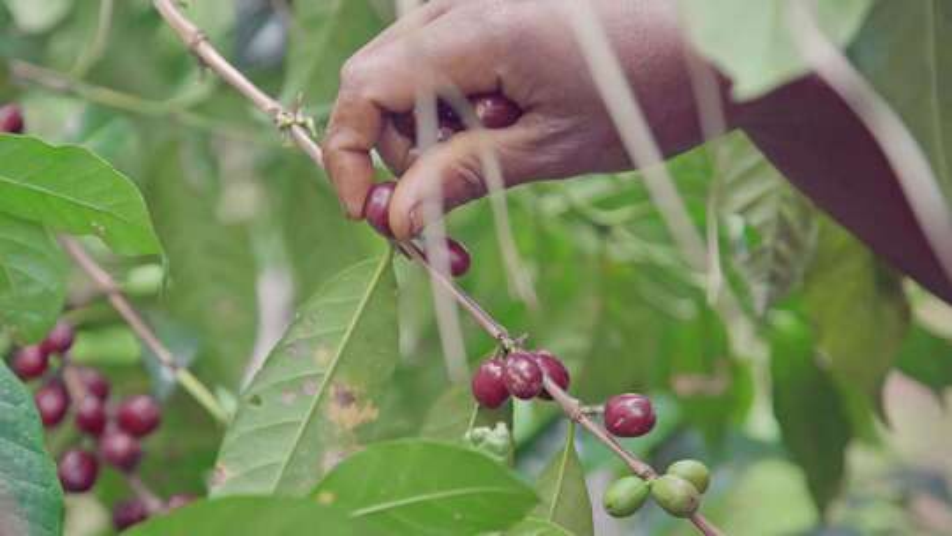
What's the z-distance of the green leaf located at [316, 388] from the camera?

0.723 m

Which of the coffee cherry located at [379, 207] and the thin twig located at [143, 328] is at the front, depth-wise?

The coffee cherry

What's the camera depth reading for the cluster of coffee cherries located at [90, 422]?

0.880 m

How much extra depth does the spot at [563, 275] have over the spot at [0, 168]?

0.378 m

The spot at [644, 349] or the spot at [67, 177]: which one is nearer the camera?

The spot at [67, 177]

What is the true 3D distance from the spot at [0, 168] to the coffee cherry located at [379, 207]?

0.111 m

